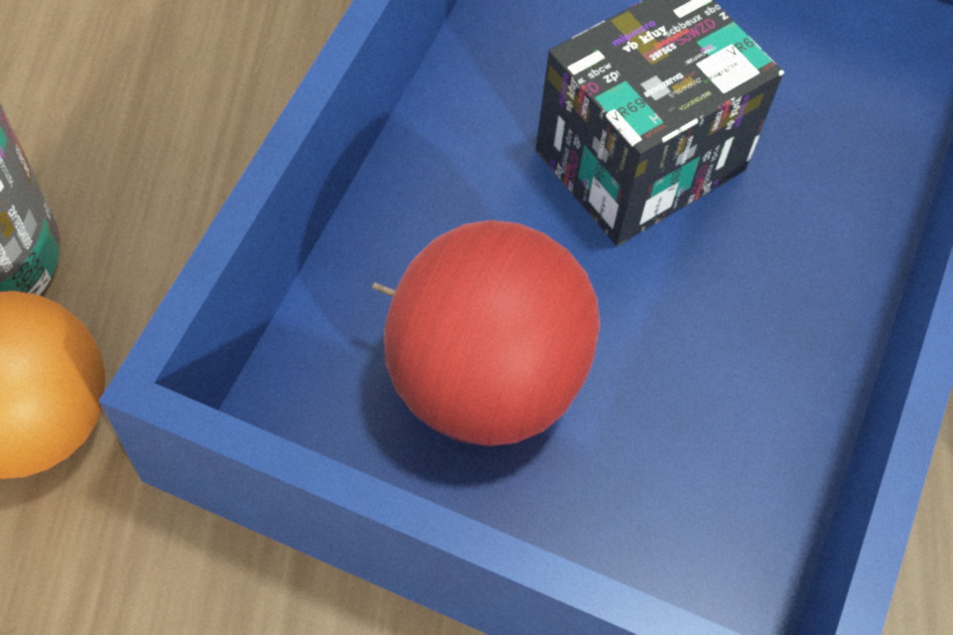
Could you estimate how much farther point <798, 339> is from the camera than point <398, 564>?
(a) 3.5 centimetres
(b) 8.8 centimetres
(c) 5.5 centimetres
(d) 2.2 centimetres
(b)
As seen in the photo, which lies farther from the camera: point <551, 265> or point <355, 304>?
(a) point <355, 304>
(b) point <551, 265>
(a)
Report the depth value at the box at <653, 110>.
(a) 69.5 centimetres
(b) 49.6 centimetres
(b)
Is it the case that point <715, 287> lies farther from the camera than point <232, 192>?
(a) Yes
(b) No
(a)
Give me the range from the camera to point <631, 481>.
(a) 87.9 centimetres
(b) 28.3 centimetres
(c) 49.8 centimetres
(c)
